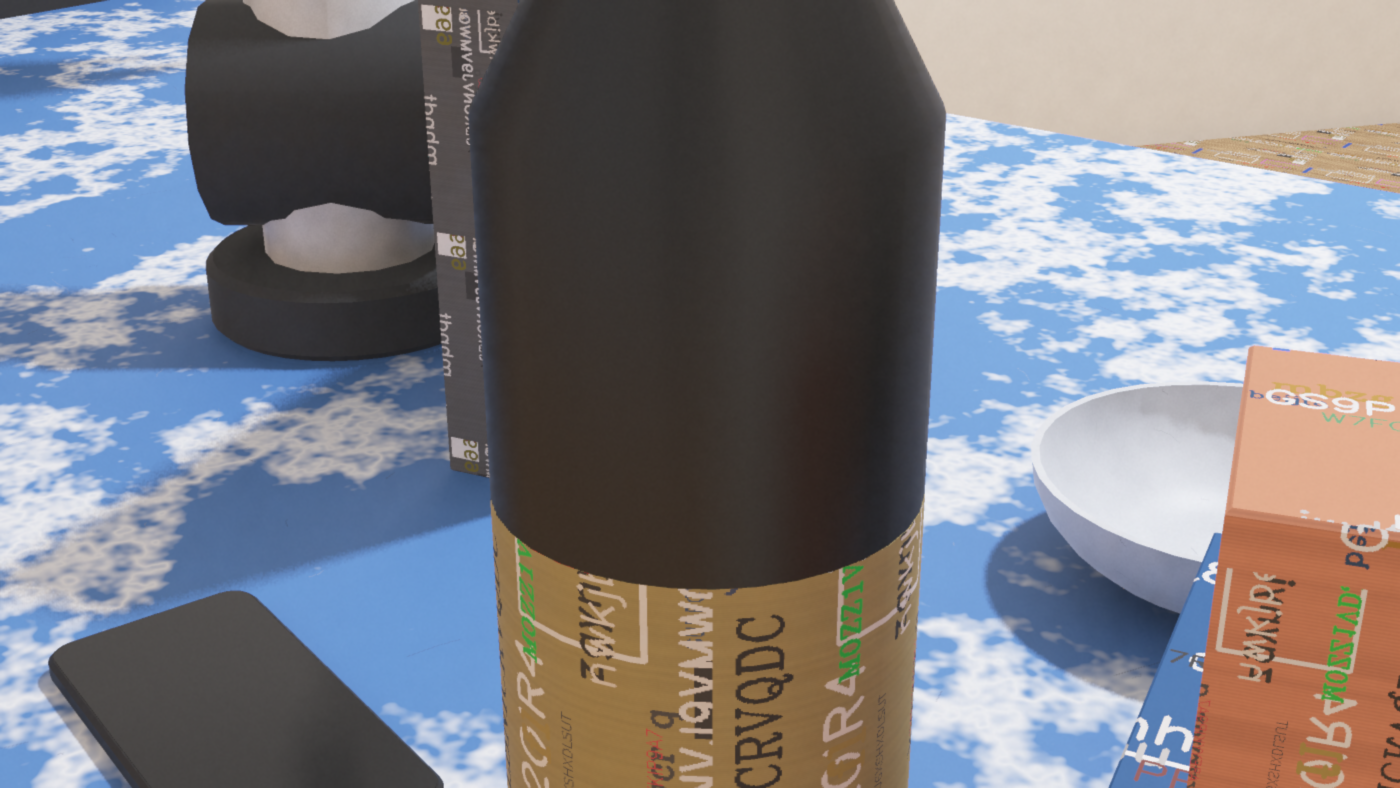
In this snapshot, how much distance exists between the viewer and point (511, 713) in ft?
1.135

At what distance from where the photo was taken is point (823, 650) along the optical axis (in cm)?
31.6

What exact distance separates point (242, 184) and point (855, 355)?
21.79 inches

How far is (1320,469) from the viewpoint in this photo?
22.2 centimetres

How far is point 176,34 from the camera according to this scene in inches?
58.27

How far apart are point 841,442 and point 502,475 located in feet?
0.219

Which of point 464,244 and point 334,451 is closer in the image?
point 464,244

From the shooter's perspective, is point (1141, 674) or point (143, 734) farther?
point (1141, 674)

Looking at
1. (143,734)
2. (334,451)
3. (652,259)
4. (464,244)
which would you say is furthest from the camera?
(334,451)

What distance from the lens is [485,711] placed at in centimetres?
53.8

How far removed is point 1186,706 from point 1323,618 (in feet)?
0.724

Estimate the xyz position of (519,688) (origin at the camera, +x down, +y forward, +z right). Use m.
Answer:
(0.059, 0.337, -0.036)

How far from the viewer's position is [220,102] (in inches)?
30.25

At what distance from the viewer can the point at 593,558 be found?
307 millimetres

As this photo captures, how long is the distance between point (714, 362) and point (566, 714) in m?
0.083

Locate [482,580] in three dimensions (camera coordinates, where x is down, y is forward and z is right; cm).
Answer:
(6.8, 61.4, -7.9)

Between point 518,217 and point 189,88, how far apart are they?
528 millimetres

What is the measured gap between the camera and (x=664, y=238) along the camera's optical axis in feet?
0.911

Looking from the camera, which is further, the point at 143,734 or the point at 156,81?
the point at 156,81

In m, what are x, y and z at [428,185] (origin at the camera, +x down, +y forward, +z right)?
(-0.097, 0.787, -0.126)

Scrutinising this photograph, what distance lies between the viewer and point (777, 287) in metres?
0.282

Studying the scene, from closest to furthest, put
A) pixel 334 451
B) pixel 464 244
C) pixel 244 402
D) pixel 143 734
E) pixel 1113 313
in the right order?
pixel 143 734 → pixel 464 244 → pixel 334 451 → pixel 244 402 → pixel 1113 313

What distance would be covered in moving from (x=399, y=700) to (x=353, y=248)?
1.054 feet
